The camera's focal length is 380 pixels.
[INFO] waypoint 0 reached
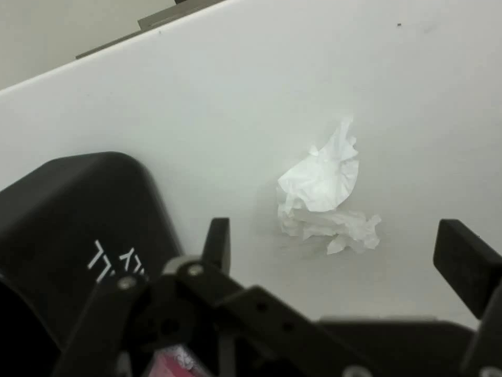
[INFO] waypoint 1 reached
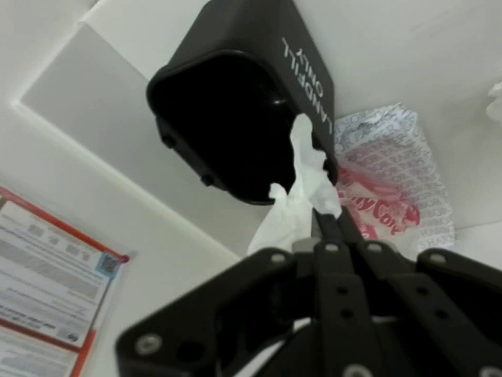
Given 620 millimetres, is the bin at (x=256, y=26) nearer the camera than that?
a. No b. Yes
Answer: b.
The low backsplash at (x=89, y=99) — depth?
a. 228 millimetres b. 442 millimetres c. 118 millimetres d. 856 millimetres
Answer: b.
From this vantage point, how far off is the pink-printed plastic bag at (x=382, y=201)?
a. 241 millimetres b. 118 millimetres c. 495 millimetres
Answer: c.
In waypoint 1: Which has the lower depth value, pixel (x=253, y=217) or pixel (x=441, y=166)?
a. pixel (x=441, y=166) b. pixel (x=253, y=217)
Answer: a.
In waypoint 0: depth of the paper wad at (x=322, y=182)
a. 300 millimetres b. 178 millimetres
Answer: a.
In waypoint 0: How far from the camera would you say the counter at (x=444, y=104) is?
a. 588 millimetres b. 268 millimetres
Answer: b.
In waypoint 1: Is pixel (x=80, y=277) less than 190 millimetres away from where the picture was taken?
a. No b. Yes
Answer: a.
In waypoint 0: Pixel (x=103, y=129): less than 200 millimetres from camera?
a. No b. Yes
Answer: a.
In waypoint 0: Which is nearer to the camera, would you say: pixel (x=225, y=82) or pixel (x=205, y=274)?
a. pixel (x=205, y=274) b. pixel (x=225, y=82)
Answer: a.
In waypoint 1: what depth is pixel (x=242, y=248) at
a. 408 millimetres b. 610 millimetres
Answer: b.
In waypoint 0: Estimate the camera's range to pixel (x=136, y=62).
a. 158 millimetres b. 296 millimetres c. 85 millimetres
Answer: b.
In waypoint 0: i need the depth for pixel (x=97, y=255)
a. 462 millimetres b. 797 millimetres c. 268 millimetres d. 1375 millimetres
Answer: c.
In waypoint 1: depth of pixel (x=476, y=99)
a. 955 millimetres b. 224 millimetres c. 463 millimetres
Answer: c.
